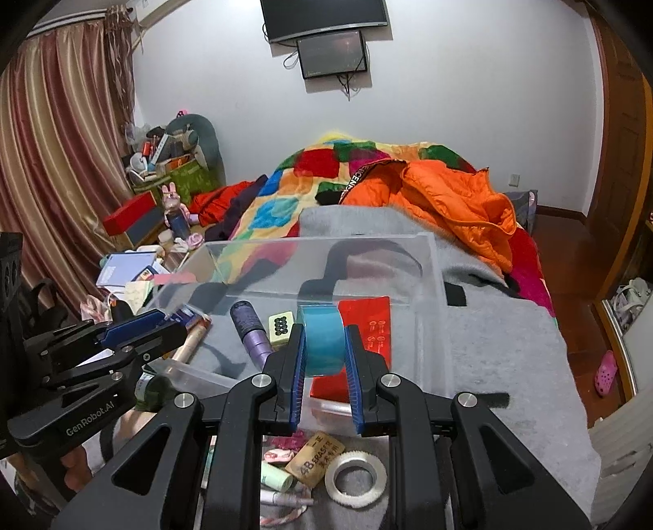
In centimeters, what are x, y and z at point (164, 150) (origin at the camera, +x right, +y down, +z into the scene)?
(-115.6, -88.4, 143.3)

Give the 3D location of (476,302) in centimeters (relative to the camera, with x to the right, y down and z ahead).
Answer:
(17.0, 3.5, 23.7)

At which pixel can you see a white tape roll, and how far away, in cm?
(355,475), 13.0 cm

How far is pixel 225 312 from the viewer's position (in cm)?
29.0

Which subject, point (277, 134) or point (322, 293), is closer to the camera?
point (322, 293)

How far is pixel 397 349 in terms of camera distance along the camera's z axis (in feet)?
0.668

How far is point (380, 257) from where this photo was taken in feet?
0.765

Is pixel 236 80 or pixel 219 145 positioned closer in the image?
pixel 236 80

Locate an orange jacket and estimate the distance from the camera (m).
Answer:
(448, 196), 0.392 m

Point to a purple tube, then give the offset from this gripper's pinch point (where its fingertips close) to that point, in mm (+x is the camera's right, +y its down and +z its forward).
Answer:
(252, 330), offset (-66, 20, 95)

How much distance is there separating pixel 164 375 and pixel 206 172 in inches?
71.52

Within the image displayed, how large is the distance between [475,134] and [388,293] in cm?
165.6

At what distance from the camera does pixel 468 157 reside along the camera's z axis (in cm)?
138.3

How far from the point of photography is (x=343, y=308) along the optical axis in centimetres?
25.5

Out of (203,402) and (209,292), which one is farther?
(209,292)

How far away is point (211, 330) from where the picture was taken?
10.53 inches

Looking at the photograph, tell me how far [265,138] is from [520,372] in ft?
6.085

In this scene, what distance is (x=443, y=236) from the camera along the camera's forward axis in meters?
0.389

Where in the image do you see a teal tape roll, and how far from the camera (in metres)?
(323, 343), 0.112 metres

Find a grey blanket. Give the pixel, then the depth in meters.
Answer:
(490, 334), 0.192 meters

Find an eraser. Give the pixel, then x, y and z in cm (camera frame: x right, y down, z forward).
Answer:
(316, 458), at (-0.4, 12.5, 13.4)

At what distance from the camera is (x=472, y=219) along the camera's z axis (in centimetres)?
38.6

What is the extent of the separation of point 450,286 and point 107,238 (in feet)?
6.453
